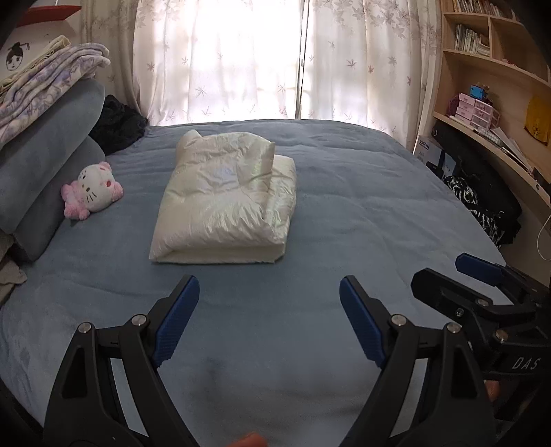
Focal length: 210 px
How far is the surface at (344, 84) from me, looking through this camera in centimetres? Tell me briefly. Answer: Somewhere near 136 centimetres.
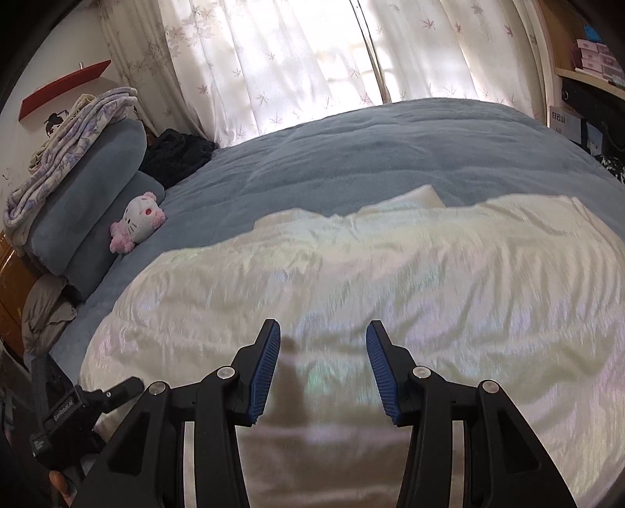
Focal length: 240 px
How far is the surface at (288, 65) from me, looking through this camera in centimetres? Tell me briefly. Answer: Somewhere near 108 centimetres.
